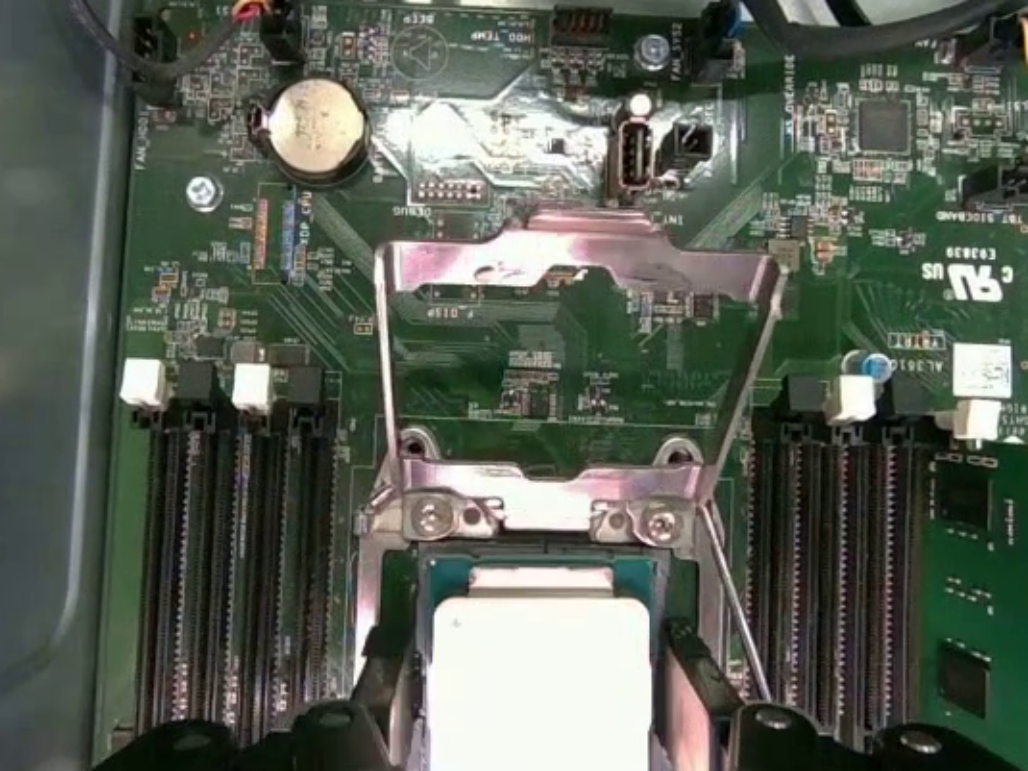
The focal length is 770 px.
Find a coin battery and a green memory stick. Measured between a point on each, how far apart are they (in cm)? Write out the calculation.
Coin battery: pixel (316, 131), depth ~ 15.6 cm
Green memory stick: pixel (986, 600), depth ~ 13.9 cm
Gap in the image plane ~ 15.6 cm
Depth gap = 15.6 - 13.9 = 1.7 cm
Straight-line distance = sqrt(gap in the image plane**2 + depth gap**2) = sqrt(15.6**2 + 1.7**2) = 15.7 cm
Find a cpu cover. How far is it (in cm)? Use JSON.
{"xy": [650, 247], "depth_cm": 16.0}
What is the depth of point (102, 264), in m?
0.155
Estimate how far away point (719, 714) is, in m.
0.113
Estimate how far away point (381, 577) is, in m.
0.154
